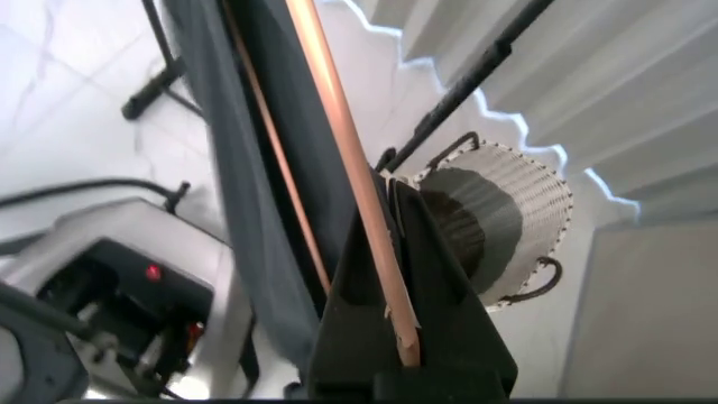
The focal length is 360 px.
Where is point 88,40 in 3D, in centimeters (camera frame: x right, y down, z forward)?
(-81.6, -48.9, 109.0)

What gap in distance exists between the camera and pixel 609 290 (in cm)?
124.0

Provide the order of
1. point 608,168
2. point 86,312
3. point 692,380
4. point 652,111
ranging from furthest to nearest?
point 608,168 > point 652,111 > point 692,380 > point 86,312

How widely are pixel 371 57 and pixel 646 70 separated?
0.849 m

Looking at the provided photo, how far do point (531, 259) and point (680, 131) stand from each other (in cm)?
76.9

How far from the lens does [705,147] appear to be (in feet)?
3.671

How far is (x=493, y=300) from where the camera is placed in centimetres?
75.1

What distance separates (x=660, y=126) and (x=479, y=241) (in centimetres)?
68.4

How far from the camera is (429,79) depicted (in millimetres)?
1383

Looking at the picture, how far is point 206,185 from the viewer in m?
1.066

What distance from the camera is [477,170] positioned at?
1.001 metres

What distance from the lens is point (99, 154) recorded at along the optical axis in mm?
1017

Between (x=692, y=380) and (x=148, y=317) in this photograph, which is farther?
(x=692, y=380)

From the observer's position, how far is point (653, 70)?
1008mm

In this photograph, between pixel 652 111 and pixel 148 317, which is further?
pixel 652 111

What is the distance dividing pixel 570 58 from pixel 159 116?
1.261 meters

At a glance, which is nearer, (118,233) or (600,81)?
(118,233)

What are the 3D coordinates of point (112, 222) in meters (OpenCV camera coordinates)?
(-0.510, 0.043, 0.753)

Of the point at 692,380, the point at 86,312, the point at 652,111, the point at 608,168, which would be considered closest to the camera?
the point at 86,312

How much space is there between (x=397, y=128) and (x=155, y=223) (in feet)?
2.741

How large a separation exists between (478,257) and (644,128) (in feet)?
2.301

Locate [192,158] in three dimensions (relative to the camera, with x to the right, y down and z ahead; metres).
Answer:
(-0.488, -0.129, 1.076)

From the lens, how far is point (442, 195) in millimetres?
1112
